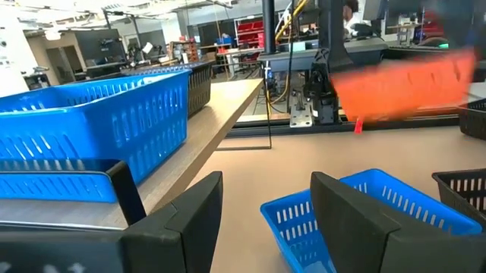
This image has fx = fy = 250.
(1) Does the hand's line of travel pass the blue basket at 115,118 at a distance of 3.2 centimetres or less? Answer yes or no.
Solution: No.
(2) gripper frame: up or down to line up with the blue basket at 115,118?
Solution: up
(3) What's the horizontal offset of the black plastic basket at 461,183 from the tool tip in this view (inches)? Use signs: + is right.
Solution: 9.5
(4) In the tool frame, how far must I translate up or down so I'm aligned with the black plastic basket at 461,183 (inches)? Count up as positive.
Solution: -3.5
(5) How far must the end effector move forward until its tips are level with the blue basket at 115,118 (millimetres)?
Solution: 23
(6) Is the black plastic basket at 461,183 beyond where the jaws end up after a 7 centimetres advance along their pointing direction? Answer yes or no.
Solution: Yes.
